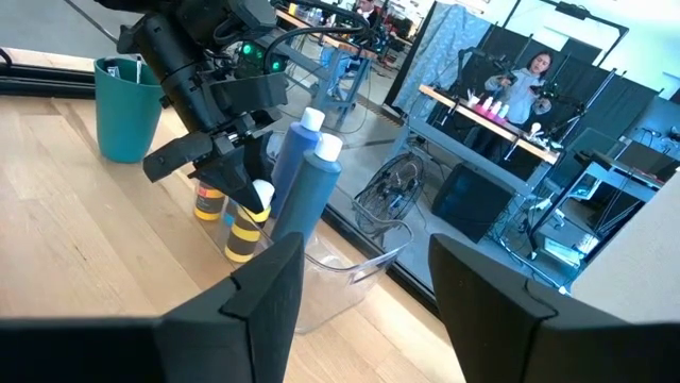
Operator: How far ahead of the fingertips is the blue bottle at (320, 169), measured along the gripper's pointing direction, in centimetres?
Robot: About 27.1 centimetres
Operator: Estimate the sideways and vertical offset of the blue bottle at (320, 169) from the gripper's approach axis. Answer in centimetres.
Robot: Left 3.1 centimetres, down 6.0 centimetres
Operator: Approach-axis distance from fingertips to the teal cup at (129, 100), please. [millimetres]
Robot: About 340 millimetres
